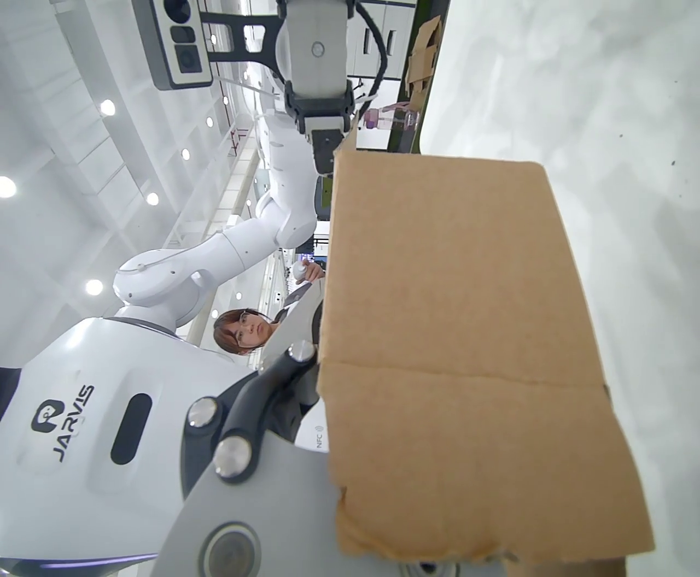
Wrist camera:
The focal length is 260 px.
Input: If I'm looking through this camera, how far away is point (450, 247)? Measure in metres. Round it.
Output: 0.08
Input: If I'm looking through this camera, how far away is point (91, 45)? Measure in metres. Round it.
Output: 3.33
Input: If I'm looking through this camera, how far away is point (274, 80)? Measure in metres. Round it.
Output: 0.24
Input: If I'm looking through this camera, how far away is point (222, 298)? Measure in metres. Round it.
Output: 5.60
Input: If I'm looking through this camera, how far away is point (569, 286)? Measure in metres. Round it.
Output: 0.07
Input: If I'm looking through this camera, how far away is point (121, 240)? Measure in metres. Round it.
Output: 4.05
